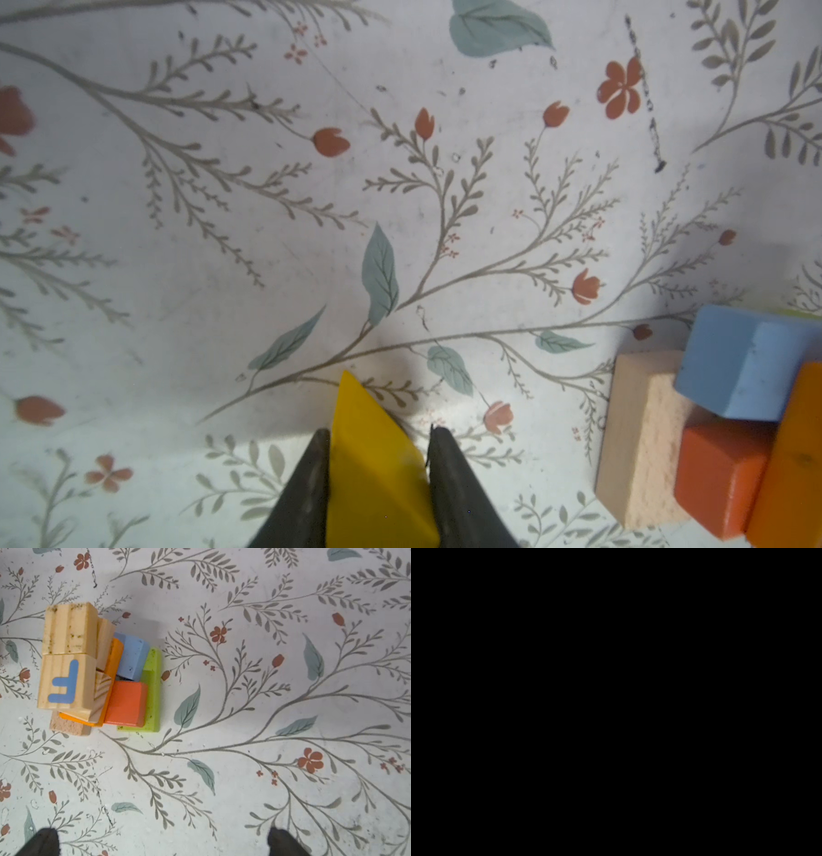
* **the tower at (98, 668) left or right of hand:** left
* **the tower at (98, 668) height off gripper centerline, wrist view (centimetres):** 1 up
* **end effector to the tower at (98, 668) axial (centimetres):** 11
